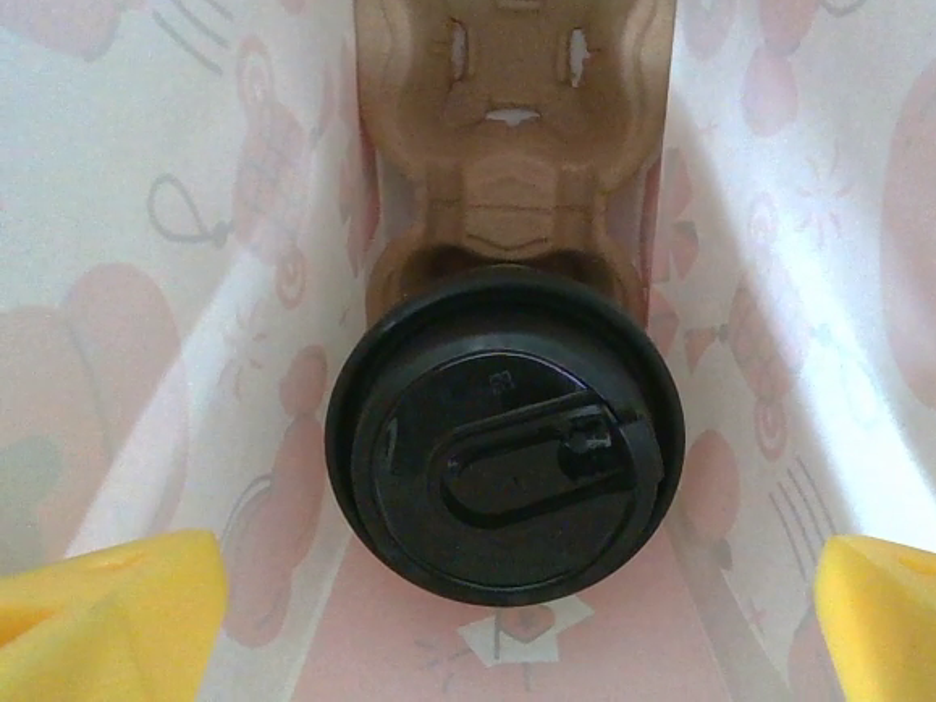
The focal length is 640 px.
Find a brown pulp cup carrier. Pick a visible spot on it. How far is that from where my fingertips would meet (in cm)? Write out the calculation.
Where the fingertips would meet: pixel (521, 564), depth ≈ 9.3 cm
Brown pulp cup carrier: pixel (514, 46), depth ≈ 23.1 cm
Ahead = object depth - fingertip depth = 23.1 - 9.3 = 13.8 cm
Right of the fingertips ≈ -0.1 cm
Down from the fingertips ≈ -13.6 cm
Total distance = √(ahead² + right² + down²) = √(13.8² + (-0.1)² + (-13.6)²) = 19.4 cm
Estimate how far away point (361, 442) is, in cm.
14.3
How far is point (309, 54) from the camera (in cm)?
16.9
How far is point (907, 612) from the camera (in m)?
0.073
